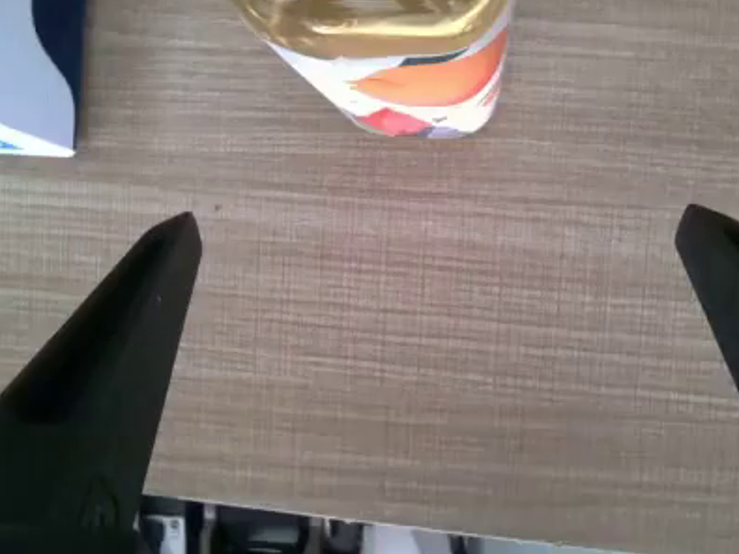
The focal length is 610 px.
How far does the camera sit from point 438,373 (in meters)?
0.26

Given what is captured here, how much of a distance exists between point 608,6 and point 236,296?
19.8 centimetres

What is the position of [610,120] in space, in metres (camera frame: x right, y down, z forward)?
(0.098, -0.064, 0.244)

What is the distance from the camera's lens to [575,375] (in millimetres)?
249

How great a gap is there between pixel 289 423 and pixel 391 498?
5.4 centimetres

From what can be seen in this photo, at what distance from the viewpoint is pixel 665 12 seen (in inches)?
9.45

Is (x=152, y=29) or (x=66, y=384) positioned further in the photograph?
(x=152, y=29)

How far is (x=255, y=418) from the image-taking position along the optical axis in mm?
270

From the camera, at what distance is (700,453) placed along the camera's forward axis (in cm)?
24.3

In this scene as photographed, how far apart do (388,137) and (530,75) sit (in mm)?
64

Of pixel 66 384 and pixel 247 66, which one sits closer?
pixel 66 384

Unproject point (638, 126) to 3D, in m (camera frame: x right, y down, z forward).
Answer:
(0.109, -0.061, 0.243)

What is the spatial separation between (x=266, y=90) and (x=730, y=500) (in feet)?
0.84

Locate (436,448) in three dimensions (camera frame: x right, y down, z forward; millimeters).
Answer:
(29, 72, 259)

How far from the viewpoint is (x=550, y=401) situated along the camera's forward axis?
0.25 meters

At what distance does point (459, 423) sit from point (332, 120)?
0.14 metres

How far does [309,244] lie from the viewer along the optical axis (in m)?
0.27

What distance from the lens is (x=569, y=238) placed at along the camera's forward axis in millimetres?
248

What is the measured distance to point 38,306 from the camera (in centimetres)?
28.5

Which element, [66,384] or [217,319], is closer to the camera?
[66,384]

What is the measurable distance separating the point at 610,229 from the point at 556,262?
0.084 ft
